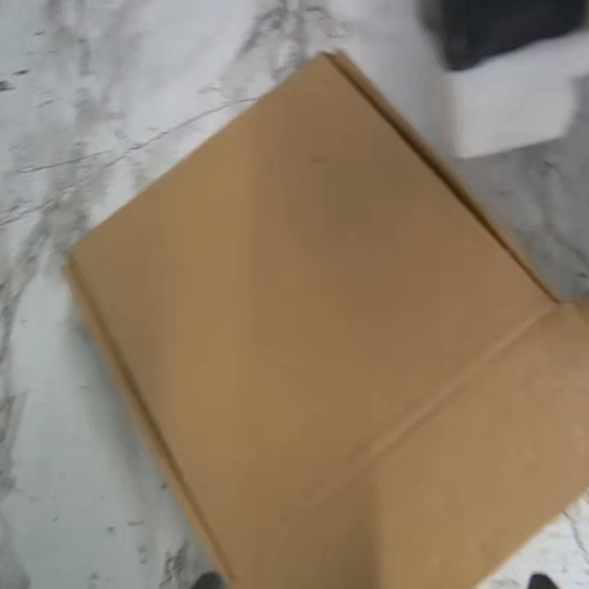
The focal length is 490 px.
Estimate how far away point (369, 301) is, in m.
0.177
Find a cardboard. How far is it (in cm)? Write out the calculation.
Pixel: (379, 405)
Endpoints: (142, 194), (479, 580)
Apparent size = √((479 - 142)² + (580 - 194)²) = 512 px
Actual size ≈ 18.9 cm
Depth = focal length × actual size / apparent size = 490 × 18.9 / 512 = 18.1 cm
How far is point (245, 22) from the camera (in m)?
0.292
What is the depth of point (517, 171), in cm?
23.8
